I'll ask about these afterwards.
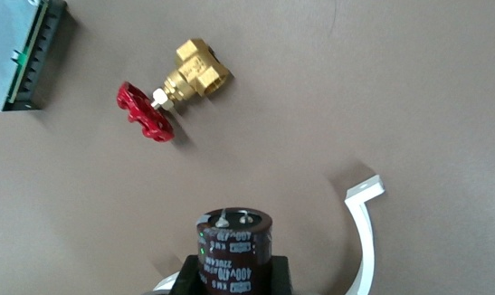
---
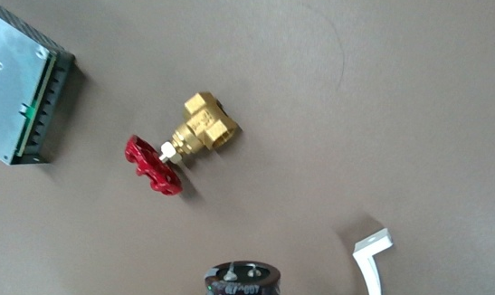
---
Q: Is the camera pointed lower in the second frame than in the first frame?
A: No.
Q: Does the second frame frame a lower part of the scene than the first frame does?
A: No.
